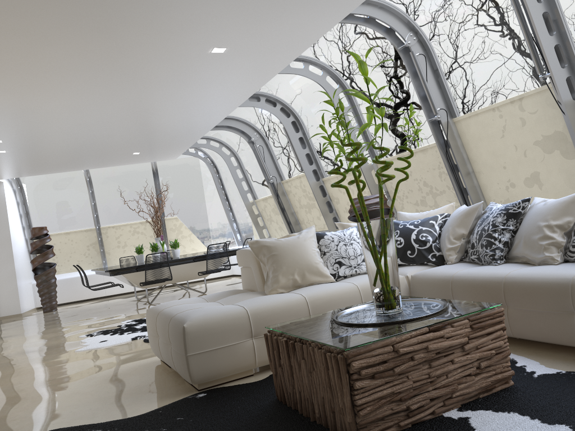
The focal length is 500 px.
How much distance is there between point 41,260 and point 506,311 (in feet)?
32.1

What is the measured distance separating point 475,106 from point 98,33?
386cm

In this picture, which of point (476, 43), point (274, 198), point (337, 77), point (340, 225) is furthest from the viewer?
point (274, 198)

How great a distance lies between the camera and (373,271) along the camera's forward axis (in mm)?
2713

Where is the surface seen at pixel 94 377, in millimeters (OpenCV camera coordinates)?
(-1585, 1332, 4079)

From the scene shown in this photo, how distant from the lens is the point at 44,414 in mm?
3278

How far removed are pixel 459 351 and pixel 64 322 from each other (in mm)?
7536

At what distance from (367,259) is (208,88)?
171 inches

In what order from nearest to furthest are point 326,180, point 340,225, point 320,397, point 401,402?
point 401,402
point 320,397
point 340,225
point 326,180

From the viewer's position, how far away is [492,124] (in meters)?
5.23

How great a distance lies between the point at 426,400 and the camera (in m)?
2.26

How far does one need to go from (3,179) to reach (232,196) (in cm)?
501

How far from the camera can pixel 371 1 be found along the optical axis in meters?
5.28

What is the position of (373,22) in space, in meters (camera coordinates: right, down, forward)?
(0.94, -2.11, 5.42)

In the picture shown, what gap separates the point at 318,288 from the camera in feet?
12.5

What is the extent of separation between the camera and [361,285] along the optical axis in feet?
12.6

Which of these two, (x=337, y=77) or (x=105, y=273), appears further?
(x=105, y=273)

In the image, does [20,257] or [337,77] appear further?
[20,257]

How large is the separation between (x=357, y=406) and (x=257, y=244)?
223 cm

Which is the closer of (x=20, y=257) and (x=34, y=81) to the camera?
(x=34, y=81)

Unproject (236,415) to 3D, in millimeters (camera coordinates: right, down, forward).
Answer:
(-278, 1079, 2692)

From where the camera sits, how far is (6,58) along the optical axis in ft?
14.9

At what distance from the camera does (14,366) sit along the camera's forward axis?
511 centimetres
